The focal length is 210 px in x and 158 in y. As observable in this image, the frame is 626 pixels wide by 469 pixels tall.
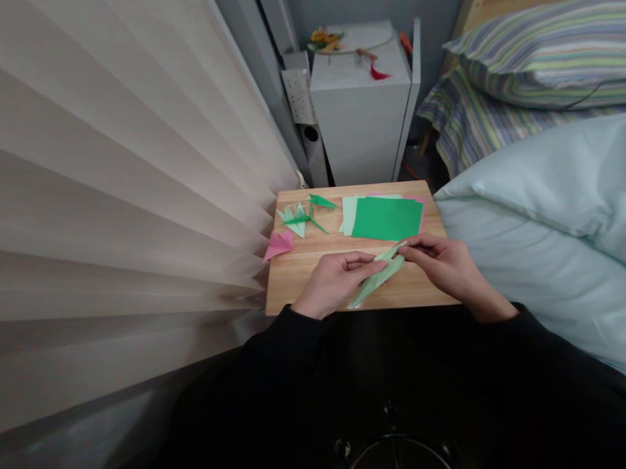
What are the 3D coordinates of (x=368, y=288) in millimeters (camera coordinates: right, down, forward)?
(72, 93, 255)

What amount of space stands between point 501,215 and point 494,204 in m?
0.035

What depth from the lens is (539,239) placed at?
289mm

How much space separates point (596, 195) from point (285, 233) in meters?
0.561

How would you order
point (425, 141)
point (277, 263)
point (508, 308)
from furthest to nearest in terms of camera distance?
point (425, 141)
point (277, 263)
point (508, 308)

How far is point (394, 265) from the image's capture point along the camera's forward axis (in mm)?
254

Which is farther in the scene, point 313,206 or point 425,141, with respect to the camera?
point 425,141

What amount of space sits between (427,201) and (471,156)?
25.4 cm

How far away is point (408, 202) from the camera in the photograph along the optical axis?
18.90 inches

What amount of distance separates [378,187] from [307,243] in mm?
270

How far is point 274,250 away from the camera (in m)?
0.484

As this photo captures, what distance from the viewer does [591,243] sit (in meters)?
0.238

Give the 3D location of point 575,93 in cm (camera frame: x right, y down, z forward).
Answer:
(57.9, -41.9, 36.0)

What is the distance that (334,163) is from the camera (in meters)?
0.727

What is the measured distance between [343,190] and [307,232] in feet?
0.595

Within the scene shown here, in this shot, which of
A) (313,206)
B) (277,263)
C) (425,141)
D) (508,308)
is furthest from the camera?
(425,141)

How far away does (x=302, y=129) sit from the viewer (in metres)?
0.754

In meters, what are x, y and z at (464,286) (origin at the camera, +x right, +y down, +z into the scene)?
(0.163, 0.074, 0.195)

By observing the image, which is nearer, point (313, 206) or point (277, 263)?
point (277, 263)

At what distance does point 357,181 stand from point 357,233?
1.488ft

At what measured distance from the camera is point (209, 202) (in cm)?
34.5

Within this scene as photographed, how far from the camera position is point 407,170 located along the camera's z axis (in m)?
1.007
